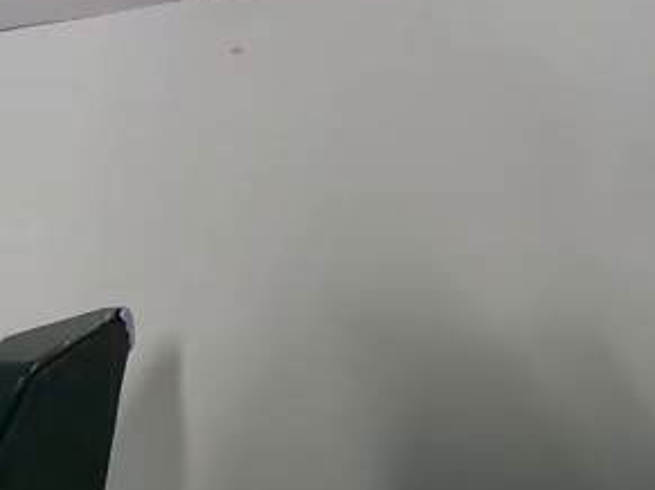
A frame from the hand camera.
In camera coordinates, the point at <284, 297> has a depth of 0.118 m.
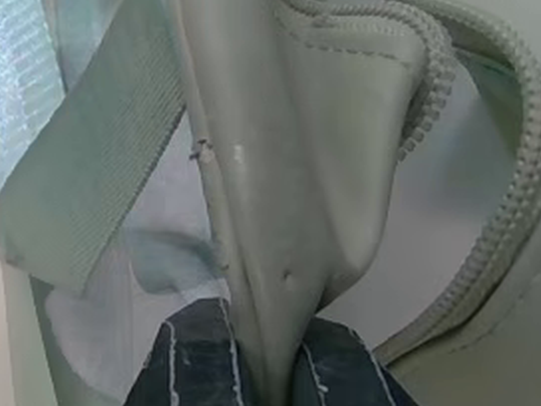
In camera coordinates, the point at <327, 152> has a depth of 0.095 m.
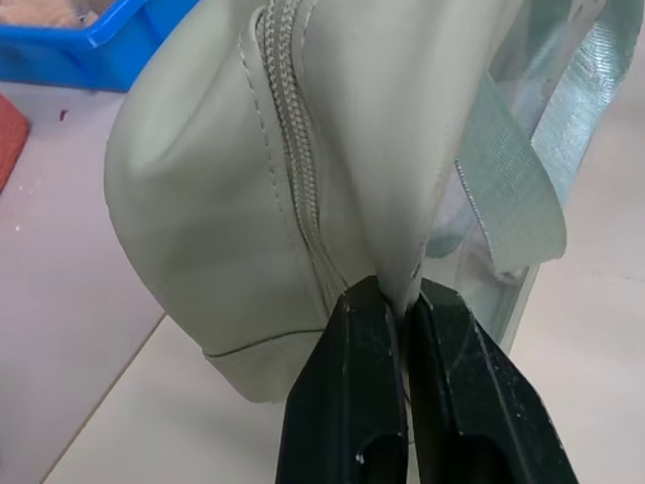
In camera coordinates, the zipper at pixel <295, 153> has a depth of 0.100 m.
